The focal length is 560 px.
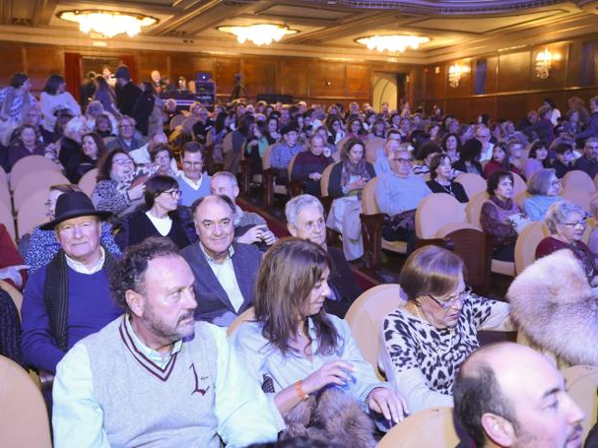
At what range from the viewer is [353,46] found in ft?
53.1

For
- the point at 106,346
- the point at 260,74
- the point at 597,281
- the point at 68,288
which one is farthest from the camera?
the point at 260,74

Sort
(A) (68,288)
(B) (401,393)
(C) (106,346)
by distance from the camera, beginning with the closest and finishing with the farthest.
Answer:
(C) (106,346)
(B) (401,393)
(A) (68,288)

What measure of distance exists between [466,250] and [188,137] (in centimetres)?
711

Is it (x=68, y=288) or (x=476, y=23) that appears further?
(x=476, y=23)

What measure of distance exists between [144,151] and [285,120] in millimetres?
4463

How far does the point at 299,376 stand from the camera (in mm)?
1806

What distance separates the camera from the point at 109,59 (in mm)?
14103

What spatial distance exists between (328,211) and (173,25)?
847 cm

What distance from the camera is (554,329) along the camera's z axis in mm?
1861

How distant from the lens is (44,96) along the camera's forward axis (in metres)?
7.48

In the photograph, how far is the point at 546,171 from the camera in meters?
4.53

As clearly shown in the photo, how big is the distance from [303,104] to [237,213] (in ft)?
28.0

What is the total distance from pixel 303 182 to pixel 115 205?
9.87 ft

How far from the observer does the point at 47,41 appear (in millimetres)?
13115

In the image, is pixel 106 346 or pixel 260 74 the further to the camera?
pixel 260 74

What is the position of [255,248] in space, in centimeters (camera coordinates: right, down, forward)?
(-21, 12, 275)

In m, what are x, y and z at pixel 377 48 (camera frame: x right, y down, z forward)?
(1.99, -4.43, 14.18)

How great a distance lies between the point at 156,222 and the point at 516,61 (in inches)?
514

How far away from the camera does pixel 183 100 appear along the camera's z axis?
12.7 m

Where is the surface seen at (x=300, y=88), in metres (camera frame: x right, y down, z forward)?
(0.06, -3.94, 16.24)

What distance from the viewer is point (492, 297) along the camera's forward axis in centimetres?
445

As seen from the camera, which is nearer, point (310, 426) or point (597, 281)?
point (310, 426)
